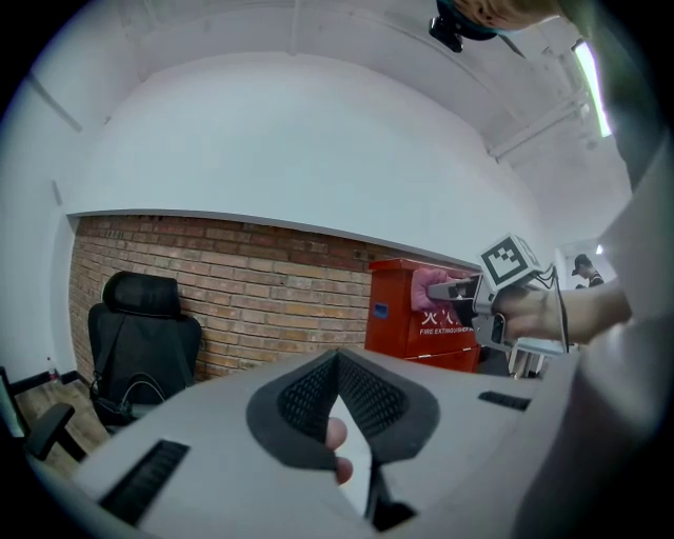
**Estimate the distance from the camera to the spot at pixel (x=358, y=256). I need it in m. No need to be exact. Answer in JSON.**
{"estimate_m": 0.79}

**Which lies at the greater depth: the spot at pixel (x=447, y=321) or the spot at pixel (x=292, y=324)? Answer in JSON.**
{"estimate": "spot at pixel (x=292, y=324)"}

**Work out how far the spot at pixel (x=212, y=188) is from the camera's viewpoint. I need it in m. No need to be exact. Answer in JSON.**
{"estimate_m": 0.50}

